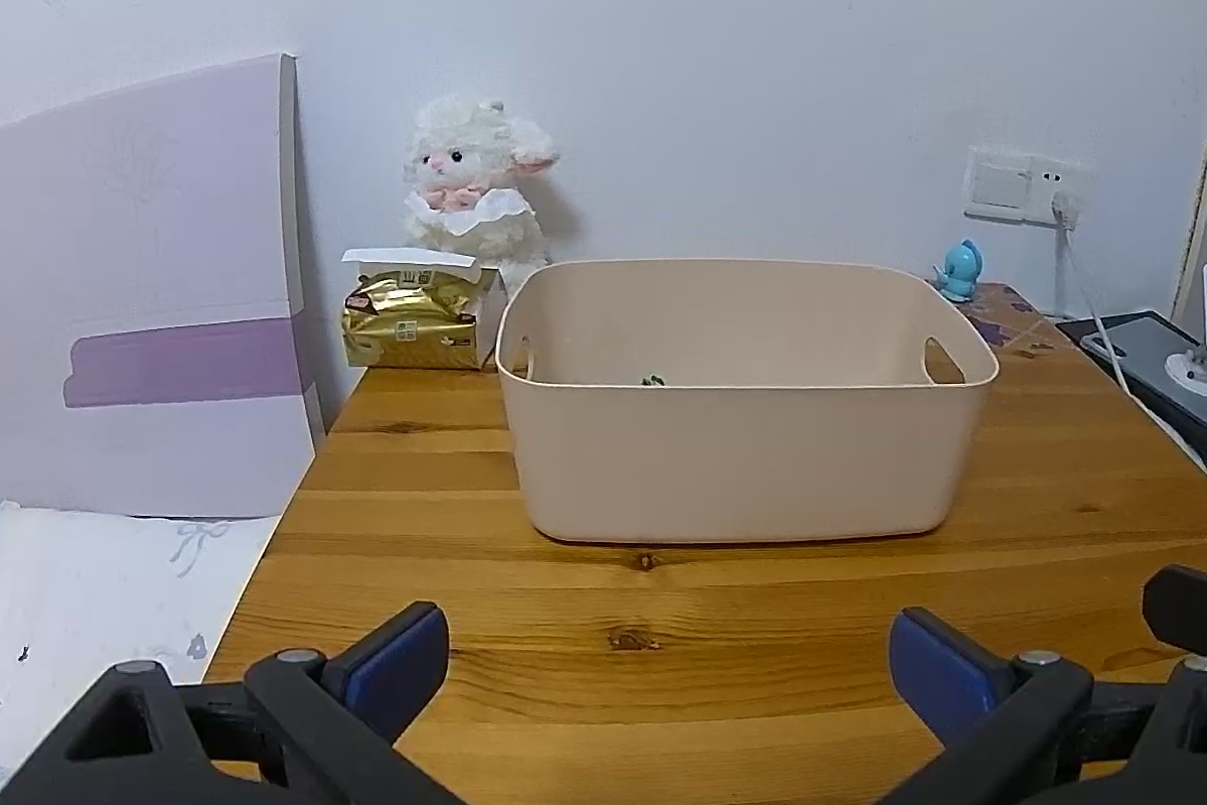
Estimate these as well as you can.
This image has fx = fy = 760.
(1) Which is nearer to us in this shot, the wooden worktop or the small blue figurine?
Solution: the wooden worktop
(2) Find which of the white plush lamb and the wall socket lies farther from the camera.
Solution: the wall socket
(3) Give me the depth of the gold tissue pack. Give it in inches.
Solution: 26 in
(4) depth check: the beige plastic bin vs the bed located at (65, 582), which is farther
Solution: the bed
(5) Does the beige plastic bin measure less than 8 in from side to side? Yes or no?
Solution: no
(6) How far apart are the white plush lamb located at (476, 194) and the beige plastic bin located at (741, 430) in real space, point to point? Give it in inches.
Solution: 18 in
